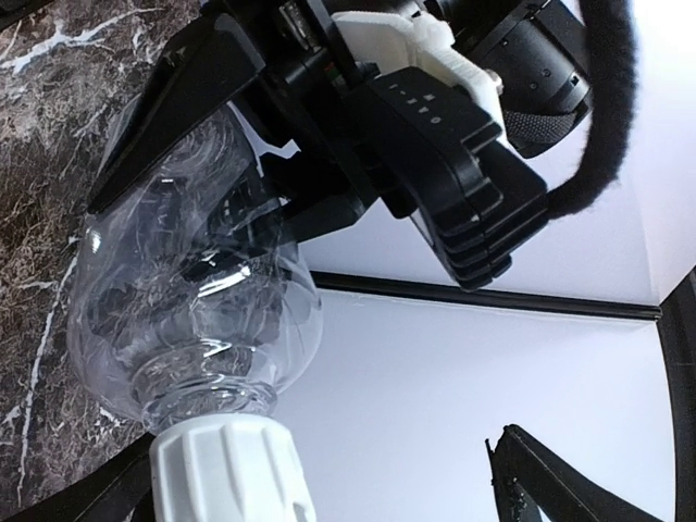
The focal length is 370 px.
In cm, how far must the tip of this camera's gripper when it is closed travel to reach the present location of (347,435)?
64.3

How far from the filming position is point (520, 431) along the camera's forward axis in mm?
84

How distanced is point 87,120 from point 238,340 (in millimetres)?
286

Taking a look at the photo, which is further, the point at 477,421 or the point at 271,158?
the point at 477,421

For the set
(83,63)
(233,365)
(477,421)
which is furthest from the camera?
(477,421)

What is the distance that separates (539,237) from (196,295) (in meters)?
0.70

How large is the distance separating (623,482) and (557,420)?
0.21m

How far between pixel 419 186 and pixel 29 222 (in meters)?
0.29

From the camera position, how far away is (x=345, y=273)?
867 millimetres

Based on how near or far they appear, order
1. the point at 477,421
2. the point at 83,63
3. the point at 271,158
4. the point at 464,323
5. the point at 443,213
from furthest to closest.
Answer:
1. the point at 464,323
2. the point at 477,421
3. the point at 83,63
4. the point at 271,158
5. the point at 443,213

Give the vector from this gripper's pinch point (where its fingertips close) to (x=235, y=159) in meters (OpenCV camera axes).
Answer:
(-0.032, -0.084, 0.016)

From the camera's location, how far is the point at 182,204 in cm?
9.8

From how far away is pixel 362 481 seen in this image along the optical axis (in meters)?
0.61

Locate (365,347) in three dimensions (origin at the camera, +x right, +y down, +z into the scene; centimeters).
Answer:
(6.0, 18.4, 78.2)

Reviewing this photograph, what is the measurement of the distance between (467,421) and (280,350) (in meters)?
0.69

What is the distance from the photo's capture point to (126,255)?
0.09m

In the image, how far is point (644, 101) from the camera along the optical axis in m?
0.37

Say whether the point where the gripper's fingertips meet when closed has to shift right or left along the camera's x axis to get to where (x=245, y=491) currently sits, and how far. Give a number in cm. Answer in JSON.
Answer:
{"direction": "left", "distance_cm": 1.6}

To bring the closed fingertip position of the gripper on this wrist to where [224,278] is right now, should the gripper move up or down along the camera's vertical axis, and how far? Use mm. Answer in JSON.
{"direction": "up", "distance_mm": 48}

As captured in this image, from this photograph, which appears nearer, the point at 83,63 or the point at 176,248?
the point at 176,248

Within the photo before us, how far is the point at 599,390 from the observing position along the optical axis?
2.081 feet

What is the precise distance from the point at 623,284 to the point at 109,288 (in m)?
0.93

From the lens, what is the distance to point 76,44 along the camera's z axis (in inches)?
8.55

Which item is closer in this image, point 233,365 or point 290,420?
point 233,365

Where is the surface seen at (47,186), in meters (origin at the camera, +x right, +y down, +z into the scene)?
(-0.225, -0.058, 0.224)

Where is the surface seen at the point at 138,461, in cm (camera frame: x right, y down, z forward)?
(-4.7, 4.7, 7.0)

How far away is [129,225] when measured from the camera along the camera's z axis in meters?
0.10
